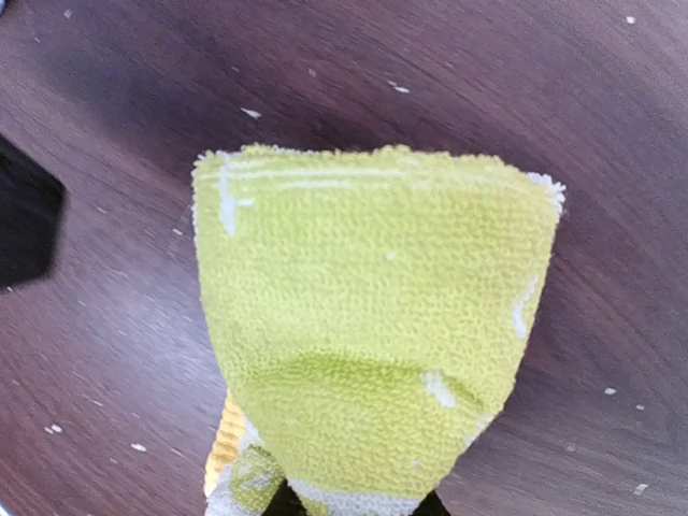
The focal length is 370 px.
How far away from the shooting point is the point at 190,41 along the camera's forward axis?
106mm

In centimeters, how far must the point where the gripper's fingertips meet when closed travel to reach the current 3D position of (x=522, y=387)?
5.9

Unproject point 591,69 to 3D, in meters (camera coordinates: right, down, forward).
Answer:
(0.089, -0.068, 0.101)

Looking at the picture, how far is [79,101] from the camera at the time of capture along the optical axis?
109 mm

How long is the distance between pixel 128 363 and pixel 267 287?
95mm

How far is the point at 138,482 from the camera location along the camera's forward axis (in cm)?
11.5

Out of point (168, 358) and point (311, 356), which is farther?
point (168, 358)

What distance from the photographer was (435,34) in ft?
0.34

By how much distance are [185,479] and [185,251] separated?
0.296 ft

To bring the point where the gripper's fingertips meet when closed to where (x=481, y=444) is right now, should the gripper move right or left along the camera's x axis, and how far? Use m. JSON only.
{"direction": "right", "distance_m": 0.044}

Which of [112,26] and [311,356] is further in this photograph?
[112,26]

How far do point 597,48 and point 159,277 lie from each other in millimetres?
179

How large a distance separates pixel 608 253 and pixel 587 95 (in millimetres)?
56

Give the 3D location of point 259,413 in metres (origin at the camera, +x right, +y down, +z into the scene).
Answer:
(-0.016, 0.027, 0.058)

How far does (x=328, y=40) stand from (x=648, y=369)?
0.17 metres

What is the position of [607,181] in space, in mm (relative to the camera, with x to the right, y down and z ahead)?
(90, -26, 103)

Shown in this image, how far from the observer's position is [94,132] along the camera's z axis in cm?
10.9

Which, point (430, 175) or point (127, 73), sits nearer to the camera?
point (430, 175)

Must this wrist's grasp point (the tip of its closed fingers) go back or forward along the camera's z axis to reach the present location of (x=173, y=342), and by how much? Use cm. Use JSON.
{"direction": "forward", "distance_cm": 1.9}

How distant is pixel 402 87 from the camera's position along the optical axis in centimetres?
10.4

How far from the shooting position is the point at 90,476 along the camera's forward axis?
0.12m

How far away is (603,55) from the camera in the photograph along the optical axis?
0.10 meters

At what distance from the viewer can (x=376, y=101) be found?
0.10m

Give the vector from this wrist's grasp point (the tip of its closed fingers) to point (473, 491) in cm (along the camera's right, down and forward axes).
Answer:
(4.4, 3.3, 1.8)

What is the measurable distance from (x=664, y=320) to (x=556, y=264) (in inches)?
2.41
